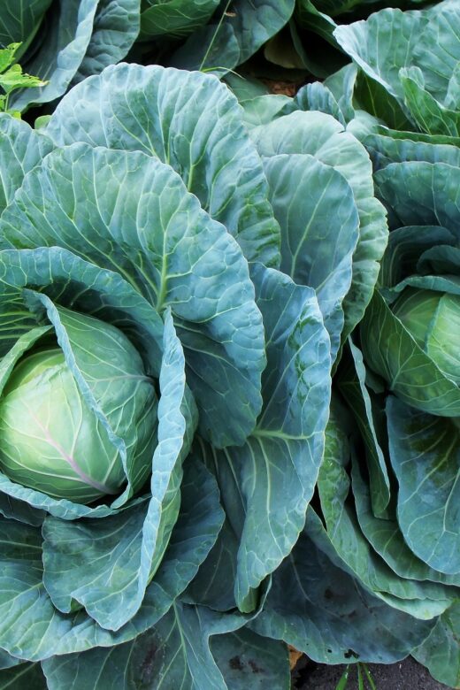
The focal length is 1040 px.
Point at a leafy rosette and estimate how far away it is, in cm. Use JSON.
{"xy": [402, 405], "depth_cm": 99.6}
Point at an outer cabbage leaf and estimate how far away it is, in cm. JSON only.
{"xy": [274, 440], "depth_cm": 89.7}
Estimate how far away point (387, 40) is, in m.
1.109
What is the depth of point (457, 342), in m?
0.939
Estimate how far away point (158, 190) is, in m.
0.819
